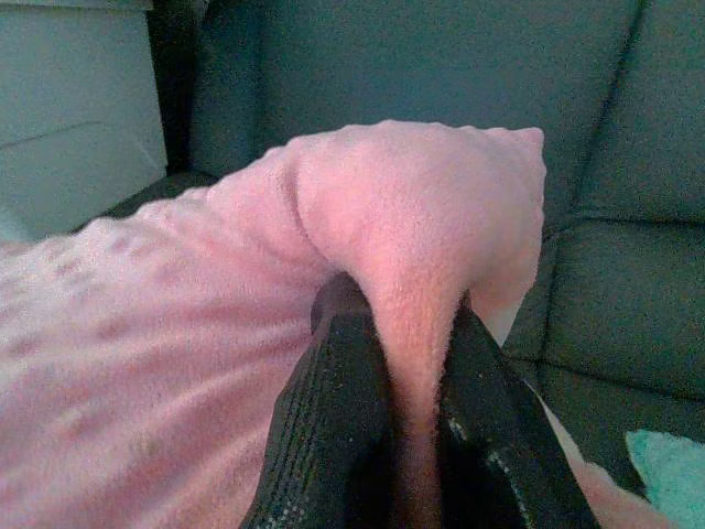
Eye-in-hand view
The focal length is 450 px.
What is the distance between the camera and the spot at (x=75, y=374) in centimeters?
That's 10.0 cm.

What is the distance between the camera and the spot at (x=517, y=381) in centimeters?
That's 6.4 cm.

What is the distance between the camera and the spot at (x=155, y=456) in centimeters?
That's 8.3 cm.

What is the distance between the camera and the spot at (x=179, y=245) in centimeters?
That's 13.4 cm.

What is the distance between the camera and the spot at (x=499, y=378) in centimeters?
That's 6.3 cm.

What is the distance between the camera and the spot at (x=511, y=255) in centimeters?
That's 9.9 cm.

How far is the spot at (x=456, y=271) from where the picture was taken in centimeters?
Depth: 7.4 cm.

